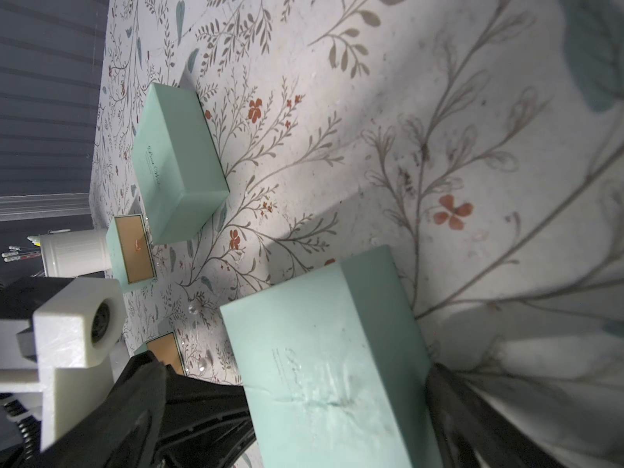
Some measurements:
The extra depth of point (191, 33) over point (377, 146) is 9.2 cm.
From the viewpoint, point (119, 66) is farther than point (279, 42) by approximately 20.5 cm.
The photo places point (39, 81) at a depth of 43.6 cm.
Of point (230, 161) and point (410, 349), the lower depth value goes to point (410, 349).
